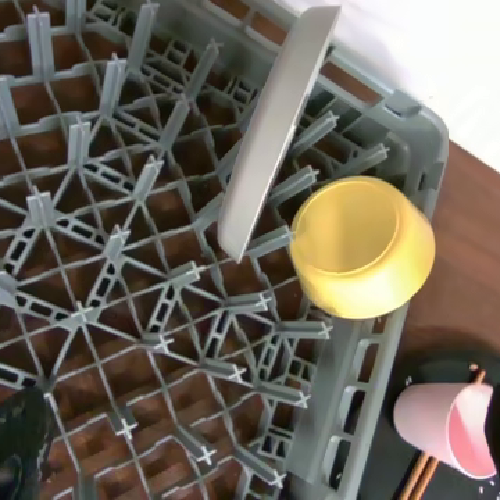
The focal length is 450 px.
Which horizontal direction in the frame leads the yellow bowl at (361, 247) to the pink cup at (439, 409)? Format: JSON
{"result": "right"}
If the robot picked up the pink cup at (439, 409), which way would it have to carry it in the image to reach the yellow bowl at (361, 247), down or up? Format: JSON
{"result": "up"}
is the yellow bowl at (361, 247) narrow enough for a gripper opening of 20 cm? Format: JSON
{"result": true}
